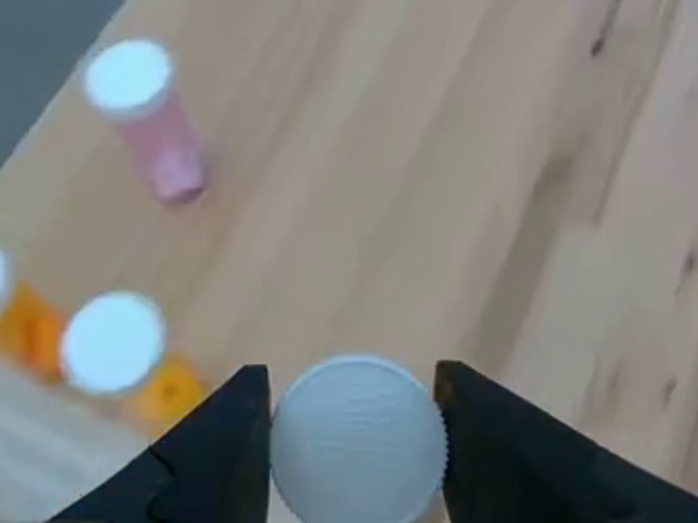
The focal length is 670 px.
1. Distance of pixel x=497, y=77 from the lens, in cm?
It's about 27.0 cm away.
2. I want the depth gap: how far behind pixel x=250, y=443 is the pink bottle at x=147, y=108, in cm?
Close to 12.0 cm.
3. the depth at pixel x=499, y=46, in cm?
27.7 cm or so.
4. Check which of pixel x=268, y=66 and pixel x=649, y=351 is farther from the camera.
Farther: pixel x=649, y=351
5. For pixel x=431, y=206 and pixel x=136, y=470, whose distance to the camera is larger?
Pixel x=431, y=206 is more distant.
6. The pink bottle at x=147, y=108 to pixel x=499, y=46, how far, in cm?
14.9 cm or so.
